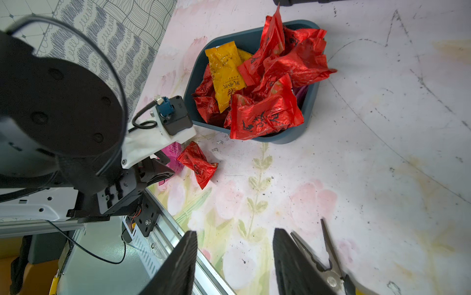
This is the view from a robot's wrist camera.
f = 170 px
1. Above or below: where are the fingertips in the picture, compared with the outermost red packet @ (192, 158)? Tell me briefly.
In the picture, the fingertips are below the outermost red packet @ (192, 158).
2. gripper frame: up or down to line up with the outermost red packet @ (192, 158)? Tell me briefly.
Shift down.
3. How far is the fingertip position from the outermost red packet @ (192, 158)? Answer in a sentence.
The straight-line distance between the gripper tips and the outermost red packet @ (192, 158) is 24.4 cm.
